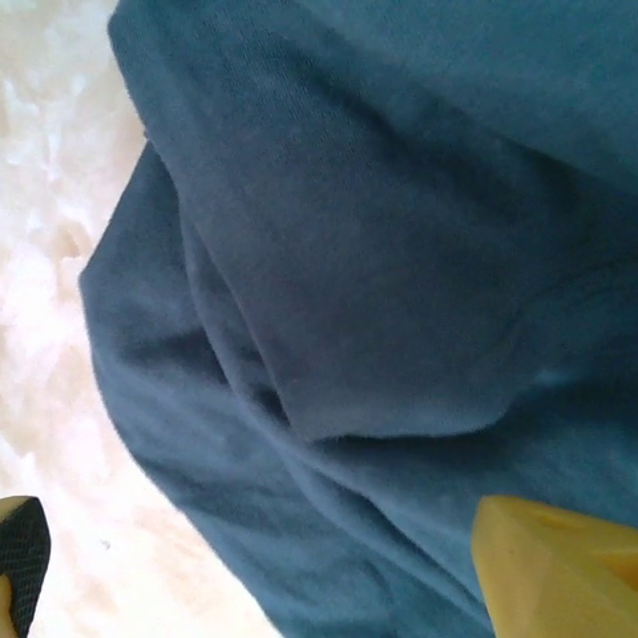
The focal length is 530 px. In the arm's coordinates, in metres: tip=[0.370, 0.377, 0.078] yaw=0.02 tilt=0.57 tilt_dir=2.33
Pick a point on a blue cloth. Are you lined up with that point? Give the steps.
Blue cloth: at (402, 265)
Where the gripper would land: (317, 465)
Offset right in the picture: about 0.020 m
Offset up in the picture: about 0.047 m
Picture right, in the arm's axes = (cos(yaw), sin(yaw)) = (cos(0.02), sin(0.02)) = (1.000, 0.020)
Picture up, in the arm's axes = (-sin(yaw), cos(yaw)) = (-0.020, 1.000)
Move = offset right * picture right + offset up * picture up = 0.020 * (1.000, 0.020) + 0.047 * (-0.020, 1.000) = (0.019, 0.047) m
New position = tip + move = (0.370, 0.377) + (0.019, 0.047) = (0.389, 0.424) m
Distance to move = sqrt(0.019^2 + 0.047^2) = 0.051 m
Lined up (within 0.02 m)? 0.051 >= 0.02, so no
